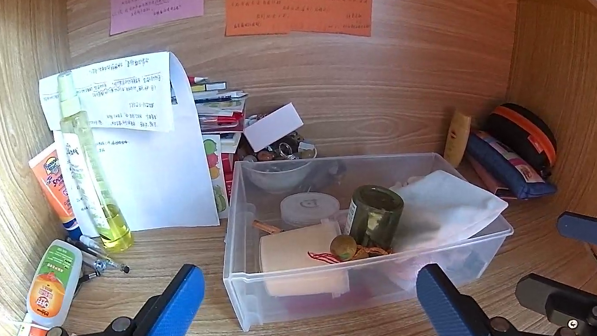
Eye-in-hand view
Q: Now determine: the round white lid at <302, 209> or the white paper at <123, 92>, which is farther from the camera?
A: round white lid
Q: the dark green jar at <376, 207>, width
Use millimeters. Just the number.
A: 39
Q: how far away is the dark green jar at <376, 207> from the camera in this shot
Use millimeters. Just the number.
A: 193
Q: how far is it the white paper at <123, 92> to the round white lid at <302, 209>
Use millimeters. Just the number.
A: 213
